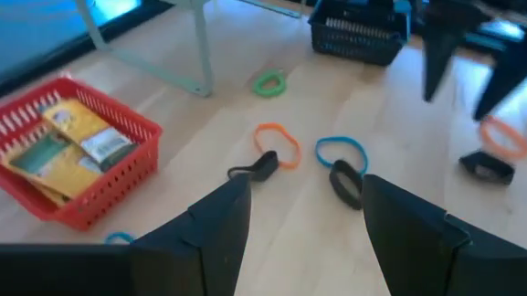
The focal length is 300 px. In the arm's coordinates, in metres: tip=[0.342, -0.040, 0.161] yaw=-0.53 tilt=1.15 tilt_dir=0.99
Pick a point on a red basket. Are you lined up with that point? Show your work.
Red basket: at (11, 122)
Where the gripper would land if lowered straight down: below the picture
Offset right in the picture ≈ -0.262 m
Offset up in the picture ≈ 0.152 m
Picture right, in the arm's axes = (cos(yaw), sin(yaw)) = (cos(-0.53), sin(-0.53)) = (0.863, -0.506)
Picture up, in the arm's axes = (-sin(yaw), cos(yaw)) = (0.506, 0.863)
Move = offset right · picture right + offset up · picture up = -0.262 · (0.863, -0.506) + 0.152 · (0.506, 0.863) = (-0.149, 0.264) m
Target = tip + move = (0.342, -0.040) + (-0.149, 0.264) = (0.193, 0.224) m
Distance to move = √((-0.149)² + 0.264²) = 0.303 m
Lined up (within 0.02 m)? 0.303 ≥ 0.02, so no
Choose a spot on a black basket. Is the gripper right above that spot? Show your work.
Black basket: at (353, 34)
Where the gripper would land if lowered straight down: below the picture
Offset right in the picture ≈ 0.116 m
Offset up in the picture ≈ 0.360 m
Picture right, in the arm's axes = (cos(yaw), sin(yaw)) = (cos(-0.53), sin(-0.53)) = (0.863, -0.506)
Picture up, in the arm's axes = (-sin(yaw), cos(yaw)) = (0.506, 0.863)
Move = offset right · picture right + offset up · picture up = 0.116 · (0.863, -0.506) + 0.360 · (0.506, 0.863) = (0.282, 0.252) m
Target = tip + move = (0.342, -0.040) + (0.282, 0.252) = (0.624, 0.212) m
Distance to move = √(0.282² + 0.252²) = 0.378 m
Lined up (within 0.02 m)? 0.378 ≥ 0.02, so no
